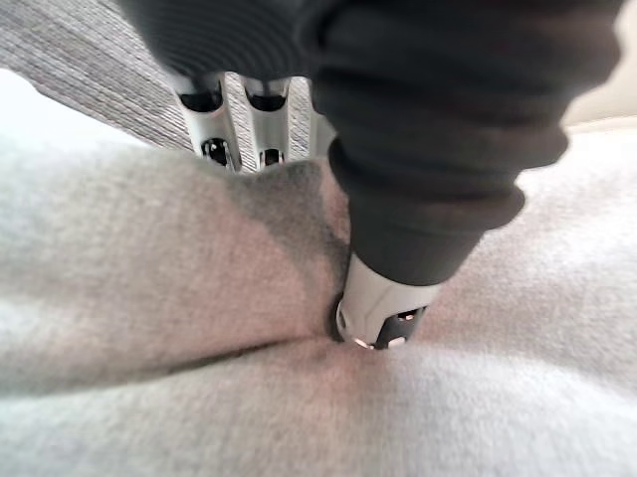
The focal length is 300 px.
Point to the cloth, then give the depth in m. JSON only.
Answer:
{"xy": [149, 298], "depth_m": 0.091}

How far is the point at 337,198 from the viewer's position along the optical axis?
0.086 metres

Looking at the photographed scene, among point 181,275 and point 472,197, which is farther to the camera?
point 181,275

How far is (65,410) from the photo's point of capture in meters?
0.080

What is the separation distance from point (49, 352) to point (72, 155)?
2.25 inches

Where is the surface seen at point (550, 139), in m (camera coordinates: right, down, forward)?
(0.041, -0.020, 0.056)

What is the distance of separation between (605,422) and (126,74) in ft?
2.114

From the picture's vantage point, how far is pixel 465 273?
0.103 meters

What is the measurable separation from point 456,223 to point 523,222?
0.064 m

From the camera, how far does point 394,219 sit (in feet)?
0.213

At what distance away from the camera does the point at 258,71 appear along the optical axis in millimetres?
81

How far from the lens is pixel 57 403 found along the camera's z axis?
0.081m

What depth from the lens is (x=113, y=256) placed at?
0.090m

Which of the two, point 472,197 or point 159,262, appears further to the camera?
point 159,262

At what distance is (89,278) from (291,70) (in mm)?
81

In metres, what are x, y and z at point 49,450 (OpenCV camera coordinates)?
(-0.067, 0.049, 0.073)

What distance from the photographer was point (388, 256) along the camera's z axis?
75 mm
